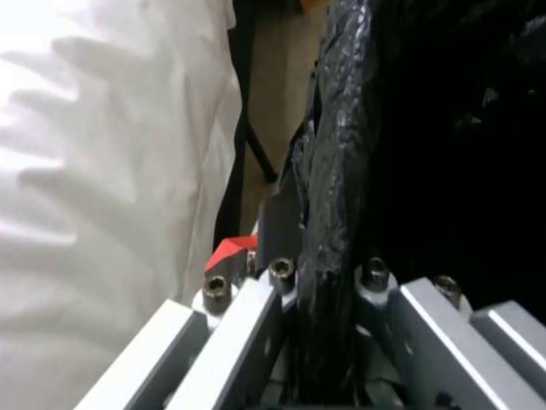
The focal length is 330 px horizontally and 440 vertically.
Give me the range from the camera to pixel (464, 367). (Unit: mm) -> Close to 66 mm.
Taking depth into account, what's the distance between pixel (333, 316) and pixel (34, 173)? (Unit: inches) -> roughly 8.3 in
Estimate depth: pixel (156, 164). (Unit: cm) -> The depth is 29.4 cm.
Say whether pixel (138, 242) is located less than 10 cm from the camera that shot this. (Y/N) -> N
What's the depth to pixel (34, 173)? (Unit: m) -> That's 0.206 m.
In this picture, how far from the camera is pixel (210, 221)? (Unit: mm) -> Roughly 376 mm.
